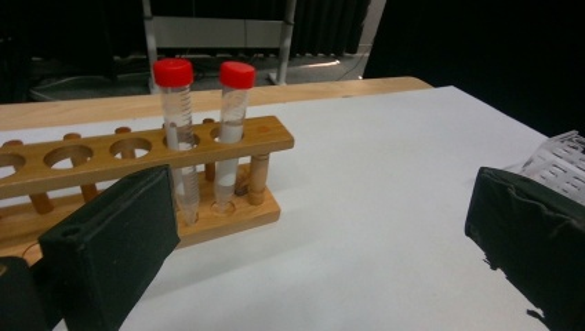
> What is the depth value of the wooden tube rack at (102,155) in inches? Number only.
6.7
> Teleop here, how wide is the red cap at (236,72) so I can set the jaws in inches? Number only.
0.8
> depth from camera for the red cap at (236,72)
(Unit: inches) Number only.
6.9
